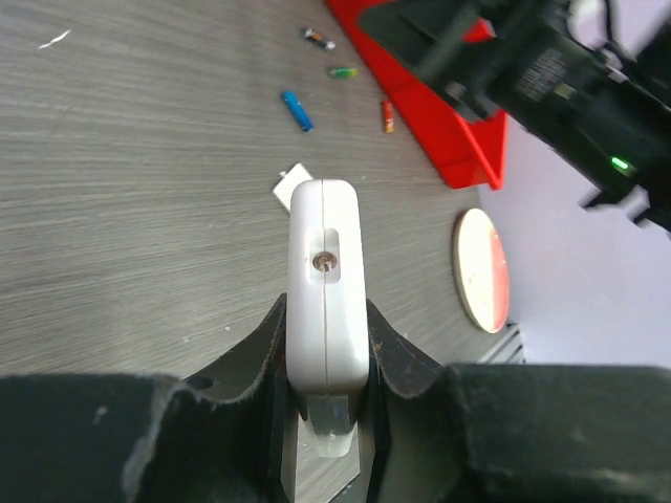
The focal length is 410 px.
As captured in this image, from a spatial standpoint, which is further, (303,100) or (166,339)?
(303,100)

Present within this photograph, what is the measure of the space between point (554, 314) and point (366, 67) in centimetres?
56.4

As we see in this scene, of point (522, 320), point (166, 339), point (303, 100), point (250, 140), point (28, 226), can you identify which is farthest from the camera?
point (522, 320)

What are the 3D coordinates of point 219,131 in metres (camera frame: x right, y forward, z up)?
(-0.094, 0.329, 0.098)

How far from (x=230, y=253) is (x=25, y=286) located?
133 millimetres

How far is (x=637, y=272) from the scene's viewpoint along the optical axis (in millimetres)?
672

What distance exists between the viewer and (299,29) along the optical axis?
430 millimetres

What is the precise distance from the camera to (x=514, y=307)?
31.78 inches

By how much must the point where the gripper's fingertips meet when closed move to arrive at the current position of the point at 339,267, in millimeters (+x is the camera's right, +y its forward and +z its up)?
(4, -59, 15)

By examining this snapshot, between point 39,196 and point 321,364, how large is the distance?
0.22 metres

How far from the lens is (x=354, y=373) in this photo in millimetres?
83

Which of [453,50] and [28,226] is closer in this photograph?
[28,226]

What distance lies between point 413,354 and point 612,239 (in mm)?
744

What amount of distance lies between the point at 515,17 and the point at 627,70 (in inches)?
2.83

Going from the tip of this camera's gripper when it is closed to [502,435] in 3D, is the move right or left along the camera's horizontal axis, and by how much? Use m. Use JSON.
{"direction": "right", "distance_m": 0.019}

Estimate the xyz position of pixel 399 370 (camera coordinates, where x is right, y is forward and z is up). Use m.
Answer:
(0.013, 0.083, -0.024)

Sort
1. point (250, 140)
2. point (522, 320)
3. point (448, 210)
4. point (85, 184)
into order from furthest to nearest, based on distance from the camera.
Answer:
1. point (522, 320)
2. point (448, 210)
3. point (250, 140)
4. point (85, 184)

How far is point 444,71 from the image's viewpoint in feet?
0.88

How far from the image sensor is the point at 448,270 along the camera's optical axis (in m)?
0.61

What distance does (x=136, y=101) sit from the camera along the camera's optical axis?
0.28m

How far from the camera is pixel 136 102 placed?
27.9 centimetres

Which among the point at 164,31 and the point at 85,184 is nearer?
the point at 85,184

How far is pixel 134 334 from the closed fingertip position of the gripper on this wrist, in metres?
0.16

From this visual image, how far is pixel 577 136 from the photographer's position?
0.25m

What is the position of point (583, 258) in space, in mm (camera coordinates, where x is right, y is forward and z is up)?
(434, 718, -8)

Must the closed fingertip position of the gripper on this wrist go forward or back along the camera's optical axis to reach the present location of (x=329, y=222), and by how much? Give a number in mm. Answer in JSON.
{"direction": "back", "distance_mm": 54}

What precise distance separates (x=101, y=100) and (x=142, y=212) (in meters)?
0.07
